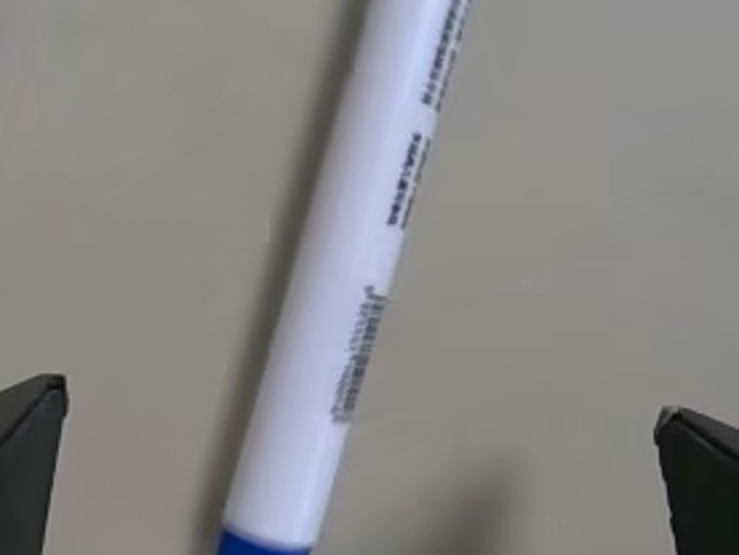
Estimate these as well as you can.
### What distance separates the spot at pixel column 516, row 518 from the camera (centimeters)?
Close to 18 centimeters.

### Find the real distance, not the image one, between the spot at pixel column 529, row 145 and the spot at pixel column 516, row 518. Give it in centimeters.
It comes to 6 centimeters.

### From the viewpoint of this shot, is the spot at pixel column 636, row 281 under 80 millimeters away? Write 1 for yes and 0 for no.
0

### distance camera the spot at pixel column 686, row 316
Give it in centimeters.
Estimated at 18 centimeters.

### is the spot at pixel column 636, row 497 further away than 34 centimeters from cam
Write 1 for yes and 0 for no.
0

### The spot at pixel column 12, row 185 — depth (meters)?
The spot at pixel column 12, row 185 sits about 0.19 meters away.

